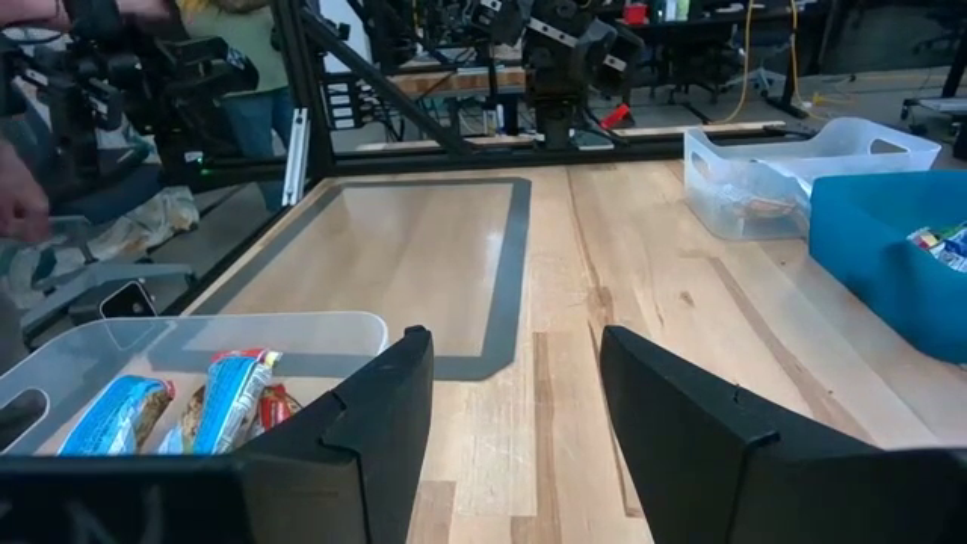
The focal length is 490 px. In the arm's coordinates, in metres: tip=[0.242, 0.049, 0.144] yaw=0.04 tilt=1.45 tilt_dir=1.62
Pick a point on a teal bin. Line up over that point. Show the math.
Teal bin: pixel (911, 277)
Where the gripper would land: below the picture
Offset right in the picture ~ 0.268 m
Offset up in the picture ~ 0.202 m
Picture right, in the arm's axes = (cos(yaw), sin(yaw)) = (cos(0.04), sin(0.04)) = (0.999, 0.040)
Picture up, in the arm's axes = (-sin(yaw), cos(yaw)) = (-0.040, 0.999)
Move = offset right * picture right + offset up * picture up = 0.268 * (0.999, 0.040) + 0.202 * (-0.040, 0.999) = (0.260, 0.213) m
New position = tip + move = (0.242, 0.049) + (0.260, 0.213) = (0.502, 0.262) m
Distance to move = sqrt(0.260**2 + 0.213**2) = 0.336 m
Lined up already (within 0.02 m)? 0.336 >= 0.02, so no
